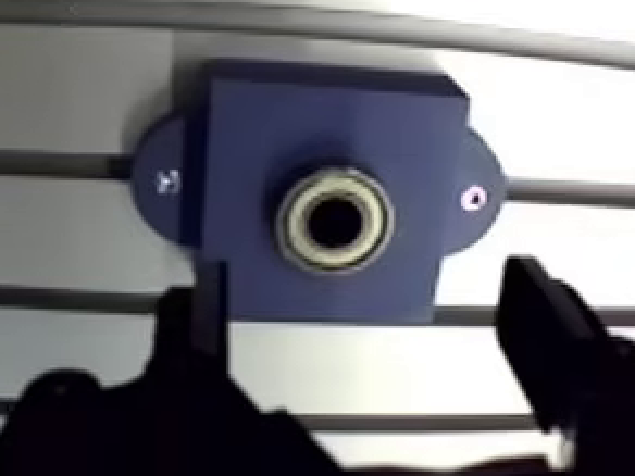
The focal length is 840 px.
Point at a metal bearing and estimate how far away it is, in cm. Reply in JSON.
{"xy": [335, 211], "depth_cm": 24.4}
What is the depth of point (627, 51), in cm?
25.6
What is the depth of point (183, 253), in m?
0.275
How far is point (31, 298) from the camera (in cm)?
28.8
